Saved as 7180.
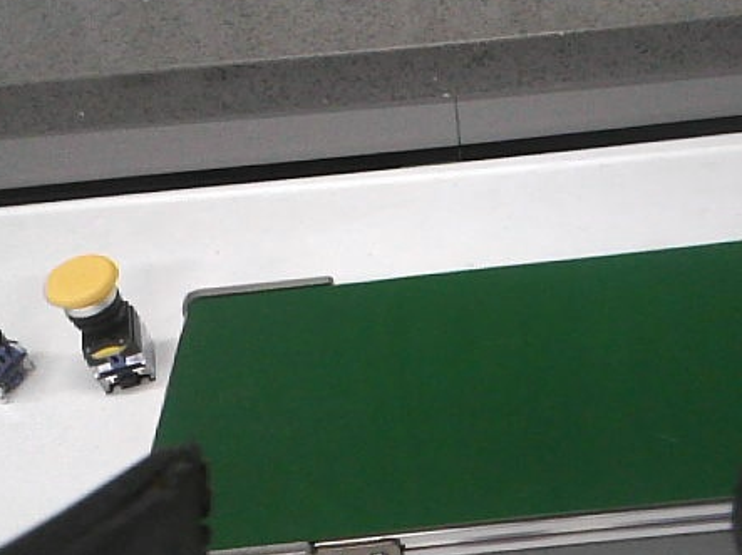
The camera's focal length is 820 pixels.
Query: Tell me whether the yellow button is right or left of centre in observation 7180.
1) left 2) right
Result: 1
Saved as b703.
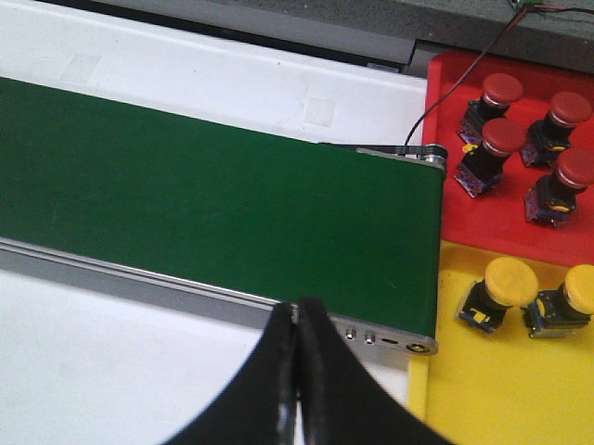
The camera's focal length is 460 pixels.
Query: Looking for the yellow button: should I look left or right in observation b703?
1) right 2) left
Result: 1
